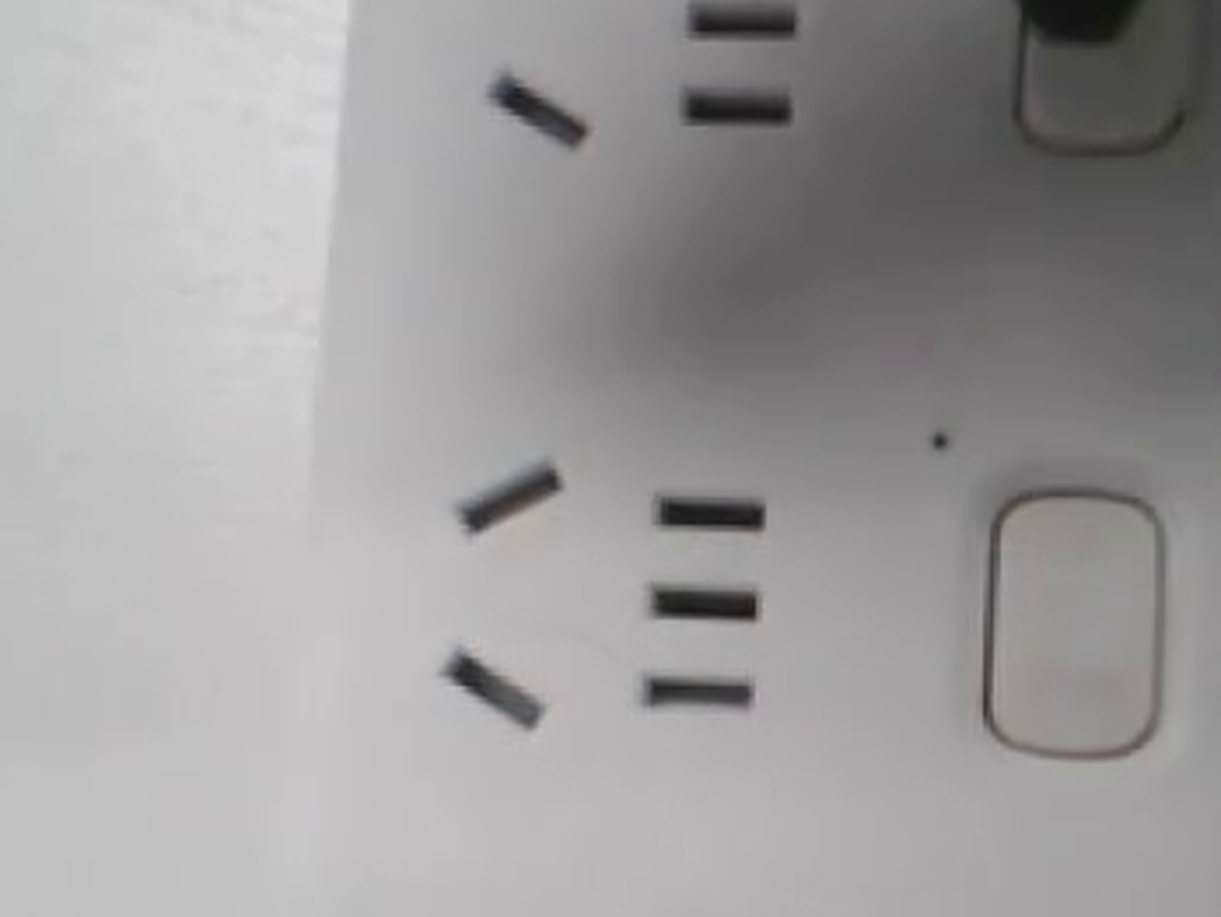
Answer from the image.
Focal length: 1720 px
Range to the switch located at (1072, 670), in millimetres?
113

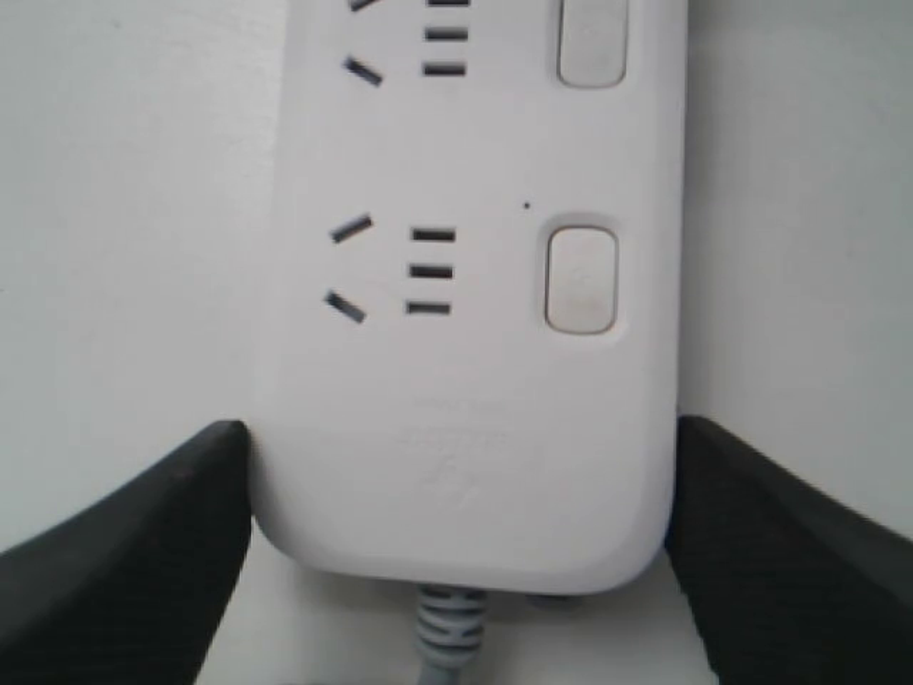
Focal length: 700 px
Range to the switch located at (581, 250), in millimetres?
114

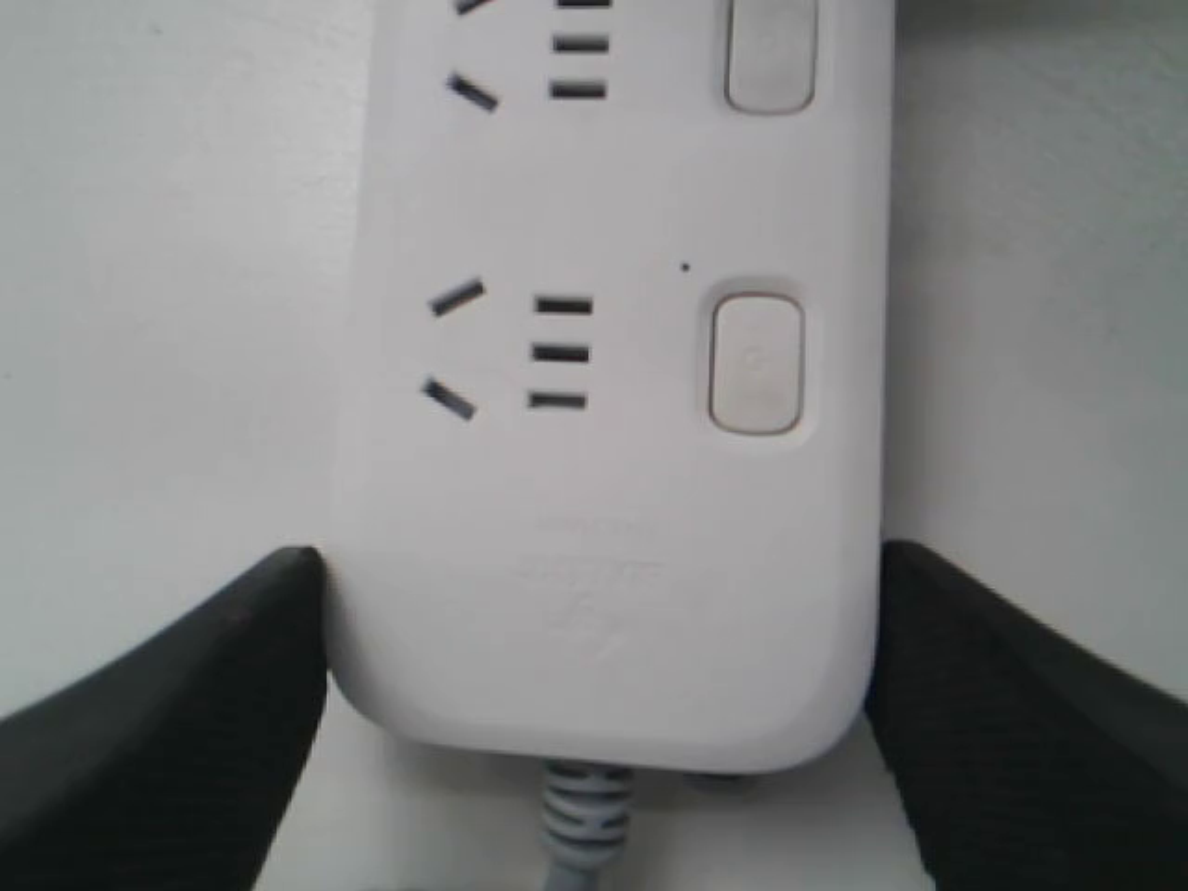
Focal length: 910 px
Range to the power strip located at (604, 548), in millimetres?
111

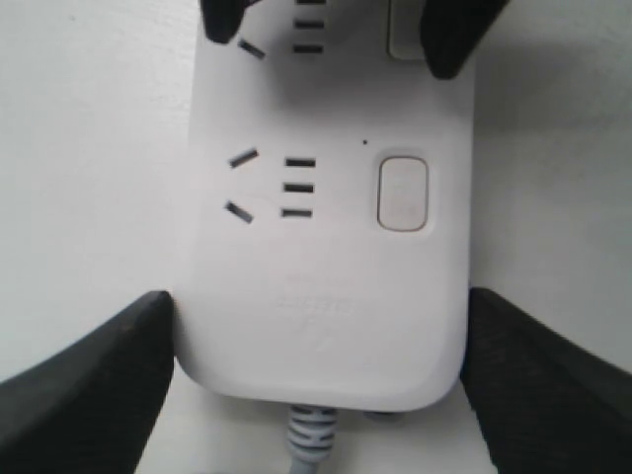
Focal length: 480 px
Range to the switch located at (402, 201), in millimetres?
113

